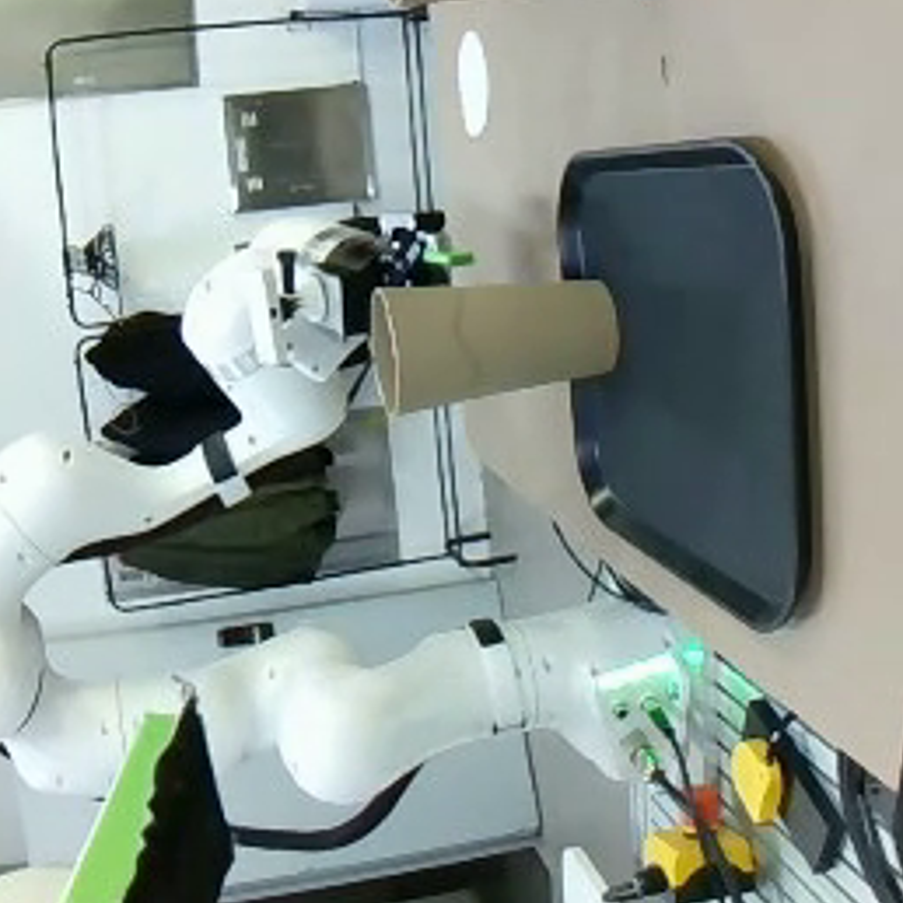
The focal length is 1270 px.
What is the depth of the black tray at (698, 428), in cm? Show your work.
True size ≈ 26.3 cm
Opposite edges: (673, 148), (706, 594)
Size in the image = √((706 − 673)² + (594 − 148)²) = 447 px
Distance = focal length × true size / size in the image = 1270 × 26.3 / 447 = 74.7 cm
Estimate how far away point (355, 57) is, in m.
4.54
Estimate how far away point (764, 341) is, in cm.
65.3
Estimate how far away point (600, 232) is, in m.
0.86
